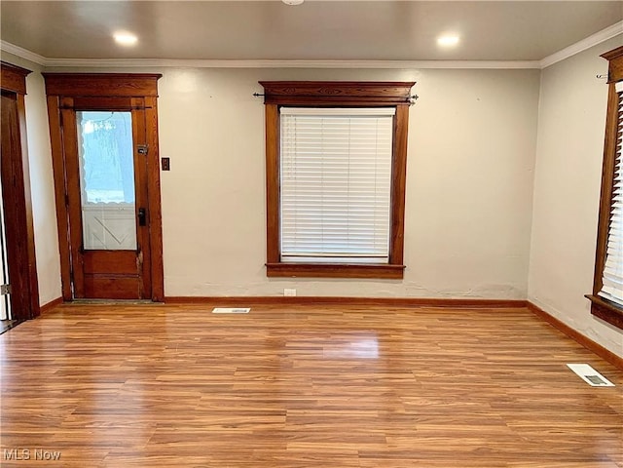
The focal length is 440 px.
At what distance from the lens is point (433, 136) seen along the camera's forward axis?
438cm

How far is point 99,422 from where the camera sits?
7.89ft

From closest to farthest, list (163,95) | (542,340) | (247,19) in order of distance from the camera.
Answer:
(247,19) → (542,340) → (163,95)

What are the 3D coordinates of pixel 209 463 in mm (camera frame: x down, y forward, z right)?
(1098, 2086, -487)

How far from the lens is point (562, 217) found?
3916mm

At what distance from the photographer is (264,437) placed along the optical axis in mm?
2287

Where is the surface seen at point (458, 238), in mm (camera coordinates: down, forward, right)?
(45, 4508, 1527)

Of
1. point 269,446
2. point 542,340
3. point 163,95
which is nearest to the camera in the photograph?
point 269,446

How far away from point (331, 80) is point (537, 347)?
303 cm

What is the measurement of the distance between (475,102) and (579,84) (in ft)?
3.02

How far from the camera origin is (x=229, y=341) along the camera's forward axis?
11.8ft

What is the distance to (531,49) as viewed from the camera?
3785 mm

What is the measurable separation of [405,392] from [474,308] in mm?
2106

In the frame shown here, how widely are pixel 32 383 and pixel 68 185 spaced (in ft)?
7.53

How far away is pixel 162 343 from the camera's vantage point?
354 centimetres

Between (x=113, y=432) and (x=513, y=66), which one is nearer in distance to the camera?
(x=113, y=432)

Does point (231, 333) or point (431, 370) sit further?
point (231, 333)

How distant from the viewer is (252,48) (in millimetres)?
3812

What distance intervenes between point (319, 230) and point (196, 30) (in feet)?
7.20

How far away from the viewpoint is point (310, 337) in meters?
3.67

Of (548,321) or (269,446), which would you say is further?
(548,321)

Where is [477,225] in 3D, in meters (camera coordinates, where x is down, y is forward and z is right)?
(-0.09, 4.48, 1.71)

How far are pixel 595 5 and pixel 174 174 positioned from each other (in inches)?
147
